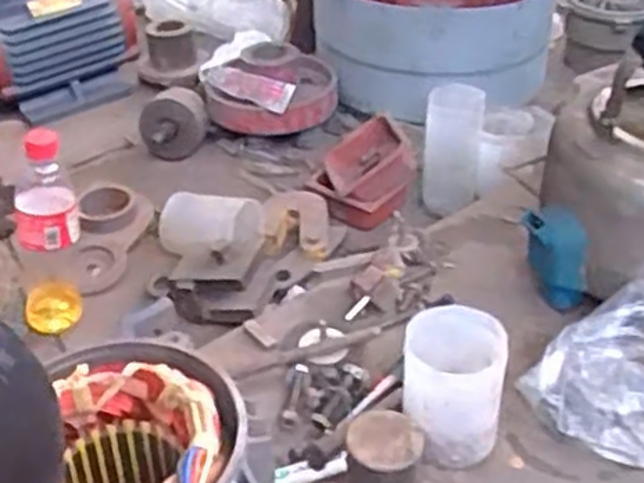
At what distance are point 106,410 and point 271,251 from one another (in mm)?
451

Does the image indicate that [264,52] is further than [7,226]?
Yes

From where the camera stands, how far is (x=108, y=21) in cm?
131.6

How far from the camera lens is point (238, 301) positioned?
0.941 meters

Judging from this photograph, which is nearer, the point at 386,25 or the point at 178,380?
the point at 178,380

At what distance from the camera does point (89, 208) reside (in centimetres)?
109.7

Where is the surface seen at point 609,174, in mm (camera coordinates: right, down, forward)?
(239, -57, 756)

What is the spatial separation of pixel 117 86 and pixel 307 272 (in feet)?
1.768

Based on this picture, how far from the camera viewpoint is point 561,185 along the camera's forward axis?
793 mm

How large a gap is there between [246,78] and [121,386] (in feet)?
2.167

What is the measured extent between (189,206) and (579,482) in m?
0.536

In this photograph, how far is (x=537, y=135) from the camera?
3.799 feet

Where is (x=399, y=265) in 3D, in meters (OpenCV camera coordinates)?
(0.075, 0.023, 0.886)

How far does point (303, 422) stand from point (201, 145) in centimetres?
57.4

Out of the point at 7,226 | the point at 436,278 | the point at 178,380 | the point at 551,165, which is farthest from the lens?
the point at 7,226

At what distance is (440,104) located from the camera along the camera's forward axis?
1055 millimetres

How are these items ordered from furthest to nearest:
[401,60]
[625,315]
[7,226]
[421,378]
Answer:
[401,60] → [7,226] → [625,315] → [421,378]

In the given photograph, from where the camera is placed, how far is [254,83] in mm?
1161

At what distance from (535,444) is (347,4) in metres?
0.674

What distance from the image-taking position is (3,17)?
1.267 m

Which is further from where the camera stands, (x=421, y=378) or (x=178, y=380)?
(x=421, y=378)

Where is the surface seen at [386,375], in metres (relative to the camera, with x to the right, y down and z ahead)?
(0.054, 0.113, 0.765)

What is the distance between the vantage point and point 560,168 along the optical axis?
0.803 m
